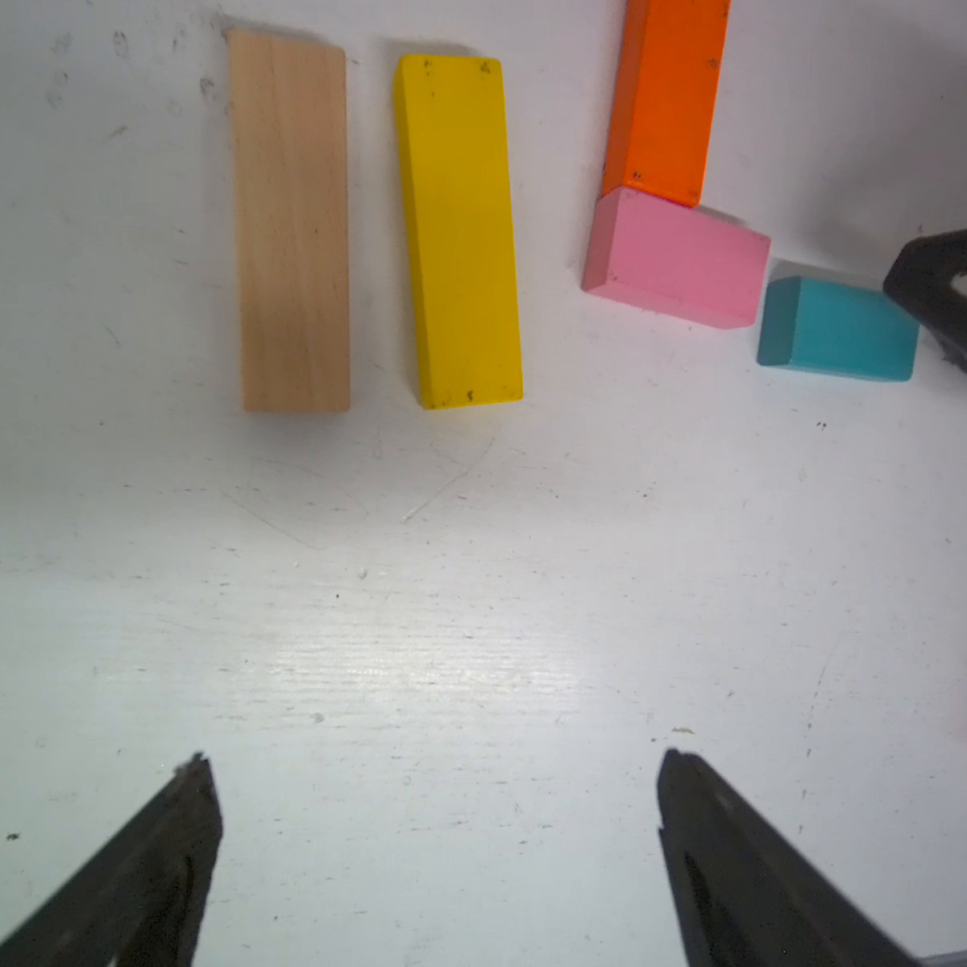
The real-world width of the yellow bar is close to 3.1 cm.
